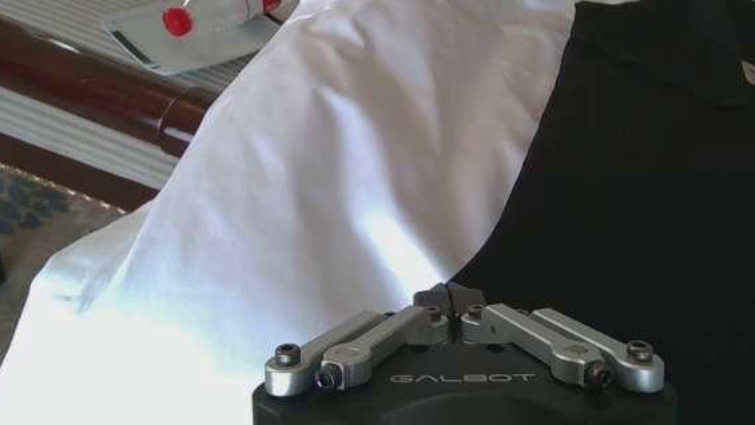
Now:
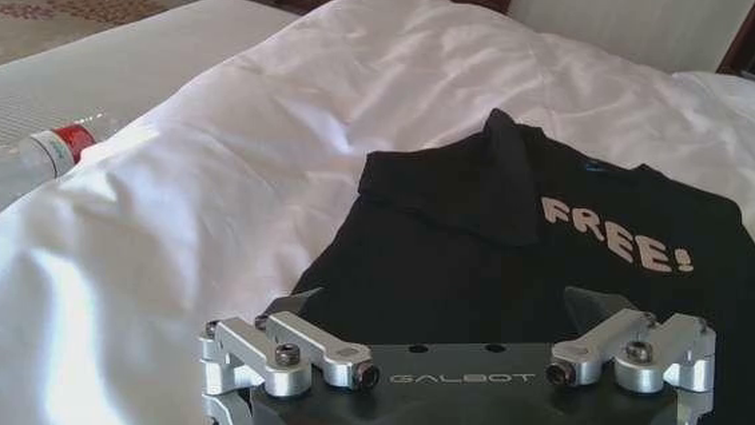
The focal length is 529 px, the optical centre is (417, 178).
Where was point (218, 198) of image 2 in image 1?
[442, 48]
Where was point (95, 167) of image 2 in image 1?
[338, 12]
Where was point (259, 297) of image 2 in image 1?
[490, 145]
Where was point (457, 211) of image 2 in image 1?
[657, 77]
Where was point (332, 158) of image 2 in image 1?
[523, 13]
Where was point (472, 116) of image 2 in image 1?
out of view
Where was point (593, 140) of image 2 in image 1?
out of view
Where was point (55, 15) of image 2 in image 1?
out of view
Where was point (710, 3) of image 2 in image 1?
out of view
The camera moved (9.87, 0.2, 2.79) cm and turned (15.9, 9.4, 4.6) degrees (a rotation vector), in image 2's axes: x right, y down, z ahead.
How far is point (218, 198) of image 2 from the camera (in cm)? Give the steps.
Same point in image 1: (442, 48)
Lens distortion: small
Without the rotation = (442, 48) rotated by (-15.9, -9.4, -4.6) degrees = (351, 199)
Parallax in x = 351 - 218 = 133 px
Pixels from centre = 351 - 417 = -66 px
Depth = (focal length * move right - pixels from centre * move ahead) / parallax = (529 * 9.87 - (-66) * 2.79) / 133 = (5221.23 - (-184.14)) / 133 = 5405.37 / 133 = 40.6 cm
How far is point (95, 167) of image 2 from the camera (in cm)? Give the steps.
Same point in image 1: (338, 12)
Lens distortion: small
Without the rotation = (338, 12) rotated by (-15.9, -9.4, -4.6) degrees = (244, 171)
Parallax in x = 244 - 95 = 149 px
Pixels from centre = 244 - 417 = -173 px
Depth = (focal length * move right - pixels from centre * move ahead) / parallax = (529 * 9.87 - (-173) * 2.79) / 149 = (5221.23 - (-482.67)) / 149 = 5703.9 / 149 = 38.3 cm
